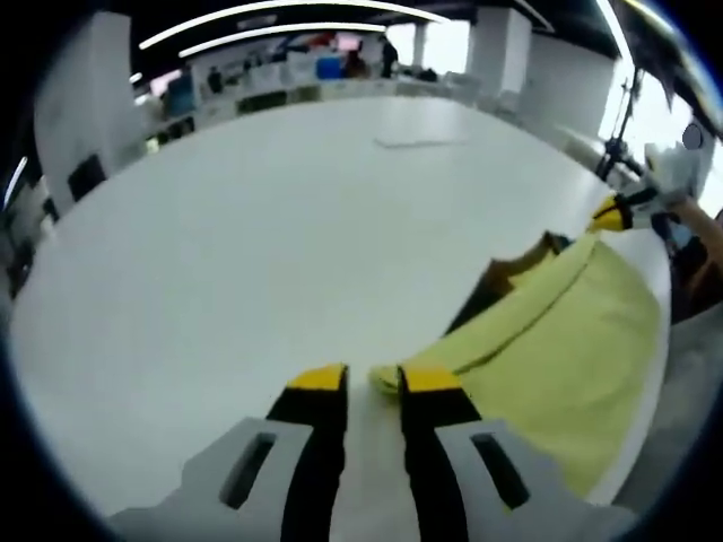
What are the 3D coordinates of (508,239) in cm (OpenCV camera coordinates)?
(15.4, -2.7, 23.6)

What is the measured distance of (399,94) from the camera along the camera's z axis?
7.160 ft

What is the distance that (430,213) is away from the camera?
25.8 cm

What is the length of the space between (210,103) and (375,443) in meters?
2.38

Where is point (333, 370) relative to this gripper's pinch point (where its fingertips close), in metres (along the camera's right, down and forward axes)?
(-0.014, -0.001, -0.021)

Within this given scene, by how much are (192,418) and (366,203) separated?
0.26 meters

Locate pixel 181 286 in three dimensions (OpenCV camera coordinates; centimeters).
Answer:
(-18.0, 2.1, 17.6)

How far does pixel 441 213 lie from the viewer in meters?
0.26

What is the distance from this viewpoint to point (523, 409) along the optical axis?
0.373 ft

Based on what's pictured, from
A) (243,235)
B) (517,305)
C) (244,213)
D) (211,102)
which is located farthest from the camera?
(211,102)

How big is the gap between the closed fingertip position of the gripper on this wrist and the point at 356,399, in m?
0.03

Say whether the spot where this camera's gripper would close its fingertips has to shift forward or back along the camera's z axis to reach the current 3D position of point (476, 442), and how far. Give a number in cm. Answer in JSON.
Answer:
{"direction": "back", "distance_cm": 7.1}

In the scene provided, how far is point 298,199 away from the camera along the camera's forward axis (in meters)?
0.27

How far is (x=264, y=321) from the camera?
16.2 cm

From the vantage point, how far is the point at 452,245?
22.4 centimetres

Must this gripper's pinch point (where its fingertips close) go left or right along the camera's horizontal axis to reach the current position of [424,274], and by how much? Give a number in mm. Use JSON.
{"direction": "right", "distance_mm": 47}

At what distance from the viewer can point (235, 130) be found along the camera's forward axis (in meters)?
0.53

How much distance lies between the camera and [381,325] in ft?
0.54

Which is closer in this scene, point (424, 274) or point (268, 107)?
point (424, 274)

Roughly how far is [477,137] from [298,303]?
1.935 ft

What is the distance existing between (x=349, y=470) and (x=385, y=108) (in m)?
0.83

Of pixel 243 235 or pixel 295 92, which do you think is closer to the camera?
pixel 243 235

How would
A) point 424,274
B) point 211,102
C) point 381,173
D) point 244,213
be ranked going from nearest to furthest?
1. point 424,274
2. point 244,213
3. point 381,173
4. point 211,102

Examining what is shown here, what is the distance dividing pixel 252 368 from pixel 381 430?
9.2 centimetres

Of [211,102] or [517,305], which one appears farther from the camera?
[211,102]

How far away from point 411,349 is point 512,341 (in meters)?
0.08

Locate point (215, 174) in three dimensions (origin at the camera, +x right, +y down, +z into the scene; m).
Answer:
(-0.268, -0.155, 0.331)
